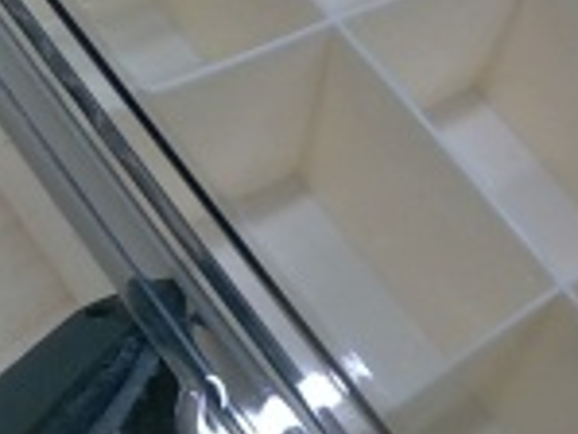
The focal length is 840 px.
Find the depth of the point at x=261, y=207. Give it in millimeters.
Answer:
185 mm
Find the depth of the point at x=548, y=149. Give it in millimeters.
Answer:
199 mm
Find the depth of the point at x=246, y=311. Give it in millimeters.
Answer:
78 mm
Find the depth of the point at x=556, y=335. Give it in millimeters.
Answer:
135 mm
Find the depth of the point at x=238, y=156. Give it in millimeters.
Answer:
169 mm
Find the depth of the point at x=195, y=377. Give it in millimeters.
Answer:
80 mm
